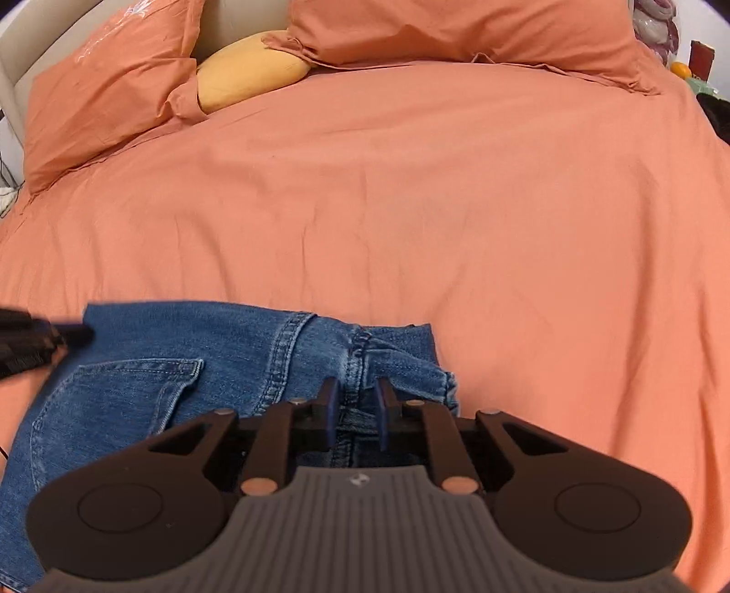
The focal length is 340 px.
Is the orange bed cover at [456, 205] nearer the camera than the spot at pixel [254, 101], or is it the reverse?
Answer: The orange bed cover at [456, 205].
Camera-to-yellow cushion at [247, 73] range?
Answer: About 43.5cm.
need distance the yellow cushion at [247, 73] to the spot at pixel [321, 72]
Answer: About 12.4cm.
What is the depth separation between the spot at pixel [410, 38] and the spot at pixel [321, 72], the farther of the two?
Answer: About 7.1cm.
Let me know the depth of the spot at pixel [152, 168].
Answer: About 38.6cm.
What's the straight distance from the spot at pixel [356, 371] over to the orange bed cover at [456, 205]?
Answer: About 16.4cm.
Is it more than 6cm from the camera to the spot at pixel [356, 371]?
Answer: Yes.
